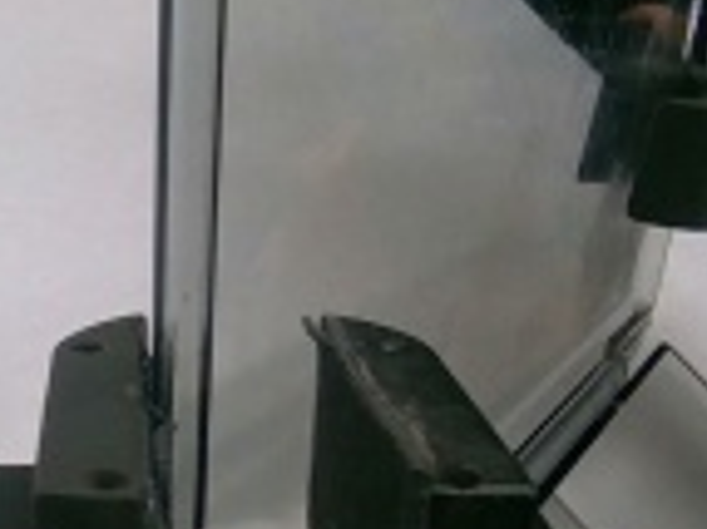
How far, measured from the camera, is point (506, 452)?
0.278 ft

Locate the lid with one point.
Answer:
[388,175]

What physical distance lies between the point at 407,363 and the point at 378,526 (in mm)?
18

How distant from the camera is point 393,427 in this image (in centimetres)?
8.6

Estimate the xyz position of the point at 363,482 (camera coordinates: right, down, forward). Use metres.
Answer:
(0.001, 0.018, 0.090)

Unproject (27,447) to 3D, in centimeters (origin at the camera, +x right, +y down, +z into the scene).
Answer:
(-5.4, 3.0, 17.0)

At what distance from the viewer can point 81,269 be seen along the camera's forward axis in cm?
21.2

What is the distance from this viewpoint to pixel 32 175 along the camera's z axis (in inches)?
8.77

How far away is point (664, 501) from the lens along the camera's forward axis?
0.998 ft

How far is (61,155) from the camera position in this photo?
0.23m

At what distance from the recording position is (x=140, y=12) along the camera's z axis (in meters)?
0.31

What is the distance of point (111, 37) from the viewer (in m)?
0.29
